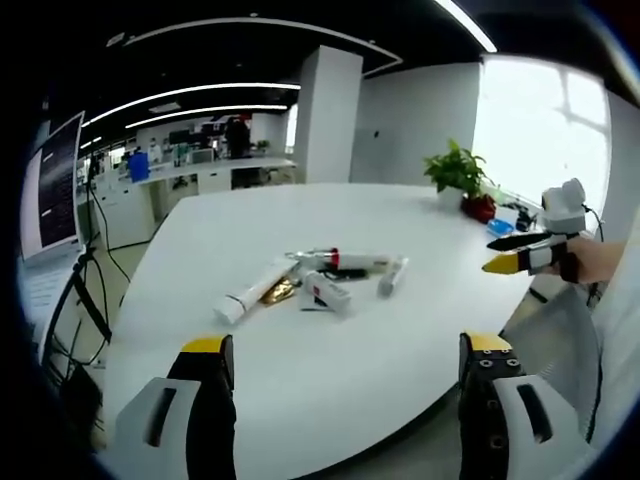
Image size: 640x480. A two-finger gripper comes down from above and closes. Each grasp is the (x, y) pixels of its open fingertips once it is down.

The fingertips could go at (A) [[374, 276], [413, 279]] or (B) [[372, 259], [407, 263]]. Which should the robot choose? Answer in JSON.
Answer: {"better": "A", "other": "slips"}

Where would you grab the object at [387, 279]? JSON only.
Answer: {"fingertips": [[383, 273], [406, 282]]}

